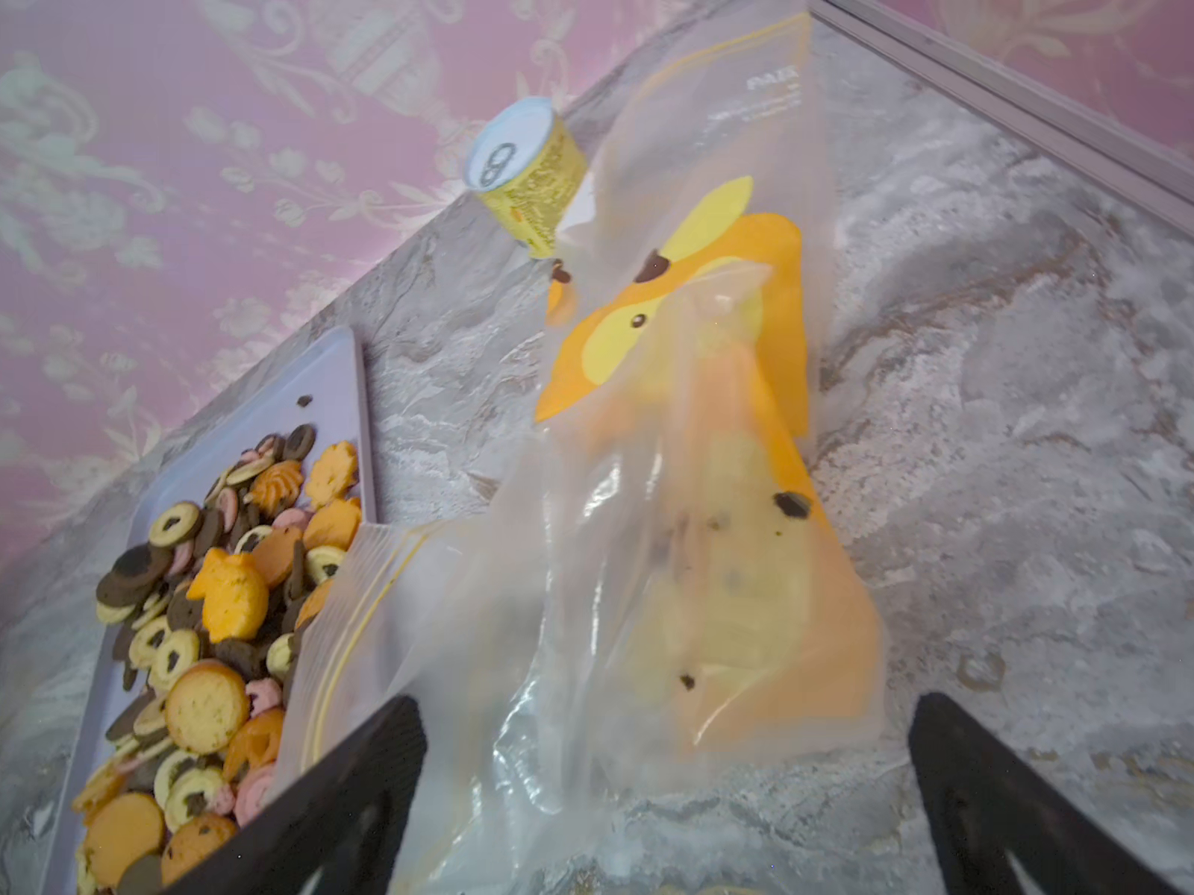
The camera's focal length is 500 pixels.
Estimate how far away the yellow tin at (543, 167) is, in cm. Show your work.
Actual size ≈ 6.8 cm
Edges: (493, 213), (574, 140)
Size in pixels = sqrt((574 - 493)^2 + (213 - 140)^2) = 109 px
Depth = focal length * actual size / size in pixels = 500 * 6.8 / 109 = 31.2 cm
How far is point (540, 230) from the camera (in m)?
0.34
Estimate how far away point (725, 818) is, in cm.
18.0
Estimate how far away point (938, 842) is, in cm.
9.1
